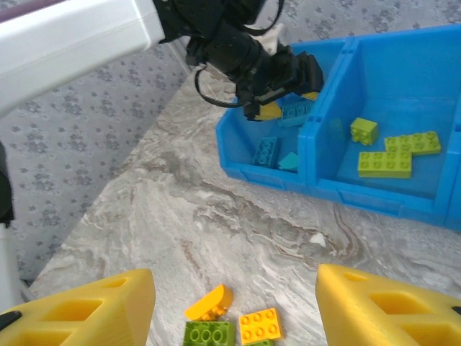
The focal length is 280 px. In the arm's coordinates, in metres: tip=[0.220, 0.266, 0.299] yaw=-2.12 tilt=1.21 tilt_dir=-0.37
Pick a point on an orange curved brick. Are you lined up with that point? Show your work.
Orange curved brick: at (209, 303)
Spot straight below the gripper: below the picture
Gap right in the picture ≈ -0.153 m
Gap up in the picture ≈ 0.081 m
Picture right, in the arm's axes = (cos(yaw), sin(yaw)) = (cos(-2.12), sin(-2.12)) = (-0.522, -0.853)
Picture up, in the arm's axes = (-sin(yaw), cos(yaw)) = (0.853, -0.522)
Move = gap right × picture right + gap up × picture up = -0.153 × (-0.522, -0.853) + 0.081 × (0.853, -0.522) = (0.149, 0.088) m
New position = tip + move = (0.220, 0.266) + (0.149, 0.088) = (0.369, 0.354) m
Length of the move = √(0.149² + 0.088²) = 0.173 m
Lined up (within 0.02 m)? 0.173 ≥ 0.02, so no
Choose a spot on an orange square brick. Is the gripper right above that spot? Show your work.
Orange square brick: at (261, 326)
Spot straight below the gripper: below the picture
Gap right in the picture ≈ -0.090 m
Gap up in the picture ≈ 0.049 m
Picture right, in the arm's axes = (cos(yaw), sin(yaw)) = (cos(-2.12), sin(-2.12)) = (-0.522, -0.853)
Picture up, in the arm's axes = (-sin(yaw), cos(yaw)) = (0.853, -0.522)
Move = gap right × picture right + gap up × picture up = -0.090 × (-0.522, -0.853) + 0.049 × (0.853, -0.522) = (0.089, 0.051) m
New position = tip + move = (0.220, 0.266) + (0.089, 0.051) = (0.309, 0.317) m
Length of the move = √(0.089² + 0.051²) = 0.103 m
Lined up (within 0.02 m)? 0.103 ≥ 0.02, so no
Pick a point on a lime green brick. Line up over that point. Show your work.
Lime green brick: at (209, 335)
Spot straight below the gripper: below the picture
Gap right in the picture ≈ -0.158 m
Gap up in the picture ≈ 0.046 m
Picture right, in the arm's axes = (cos(yaw), sin(yaw)) = (cos(-2.12), sin(-2.12)) = (-0.522, -0.853)
Picture up, in the arm's axes = (-sin(yaw), cos(yaw)) = (0.853, -0.522)
Move = gap right × picture right + gap up × picture up = -0.158 × (-0.522, -0.853) + 0.046 × (0.853, -0.522) = (0.122, 0.111) m
New position = tip + move = (0.220, 0.266) + (0.122, 0.111) = (0.342, 0.377) m
Length of the move = √(0.122² + 0.111²) = 0.165 m
Already lined up (within 0.02 m)? 0.165 ≥ 0.02, so no
